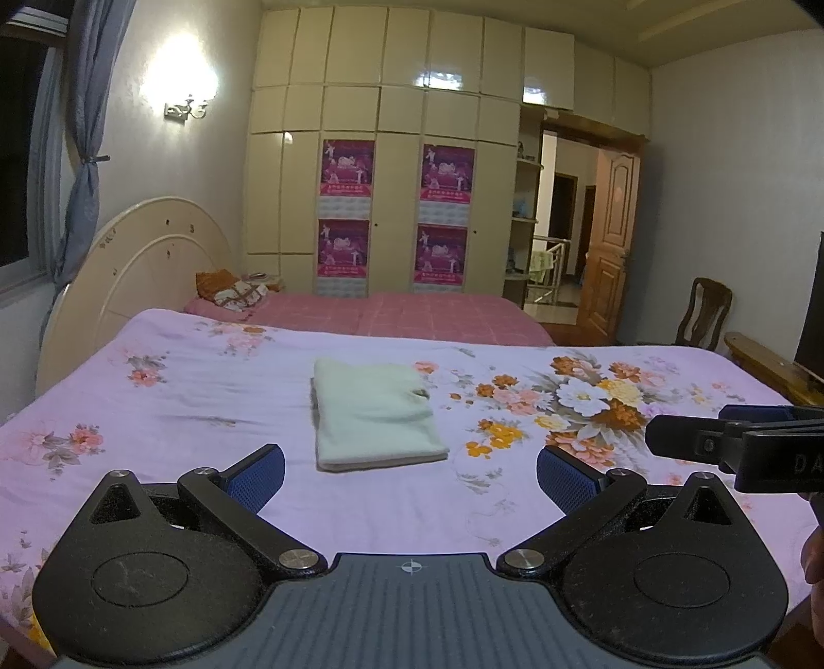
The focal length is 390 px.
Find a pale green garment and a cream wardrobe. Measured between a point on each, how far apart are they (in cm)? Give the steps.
Pale green garment: at (379, 415), depth: about 58.2 cm
Cream wardrobe: at (392, 155), depth: about 255.5 cm
Gap in the image plane: about 158.9 cm
Depth gap = 255.5 - 58.2 = 197.3 cm
Distance = sqrt(gap in the image plane^2 + depth gap^2) = sqrt(158.9^2 + 197.3^2) = 253.3 cm
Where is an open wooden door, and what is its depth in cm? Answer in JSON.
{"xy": [611, 258], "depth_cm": 314.9}
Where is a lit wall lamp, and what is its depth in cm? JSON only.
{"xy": [185, 110], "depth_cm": 136.9}
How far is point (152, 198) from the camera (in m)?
1.403
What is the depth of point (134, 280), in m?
1.301
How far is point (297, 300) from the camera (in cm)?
239.4
